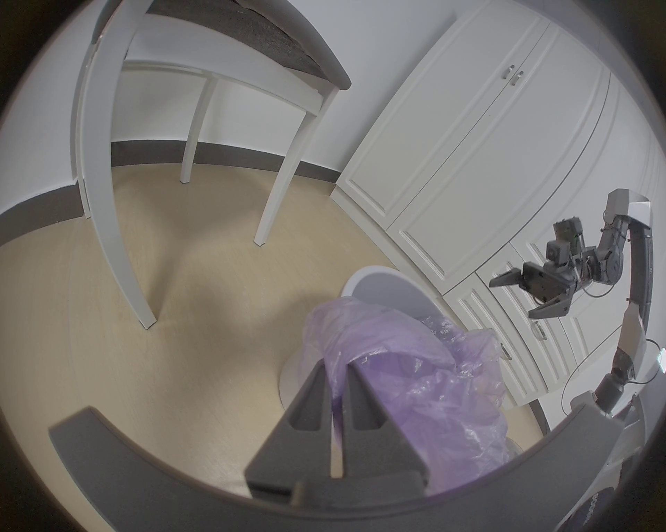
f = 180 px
pixel [493, 208] depth	52 centimetres.
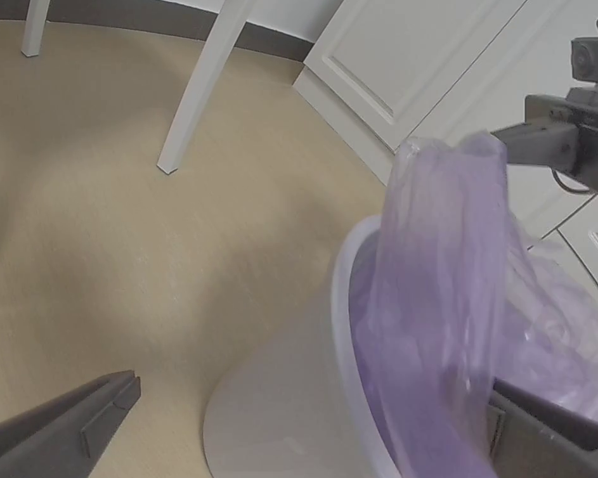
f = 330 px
pixel [104, 236] depth	35 centimetres.
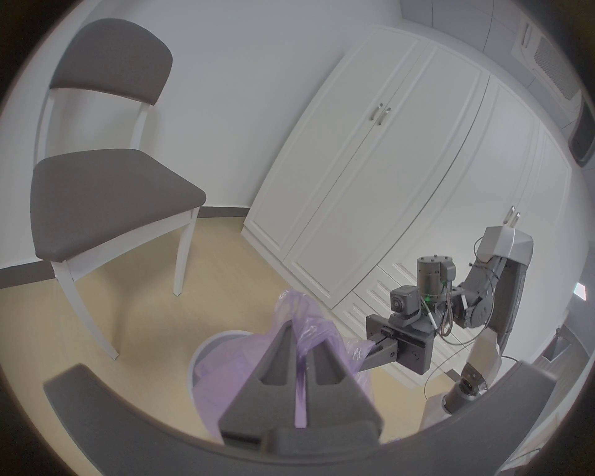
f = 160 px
pixel [267, 285] depth	87 centimetres.
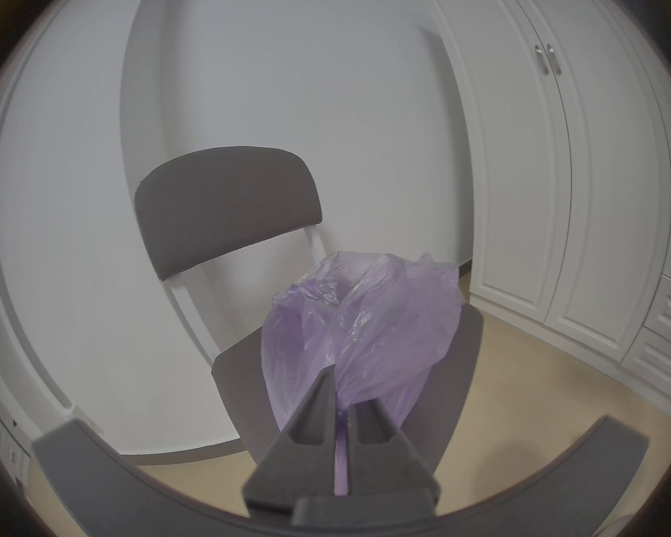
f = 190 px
pixel [227, 182] depth	31 centimetres.
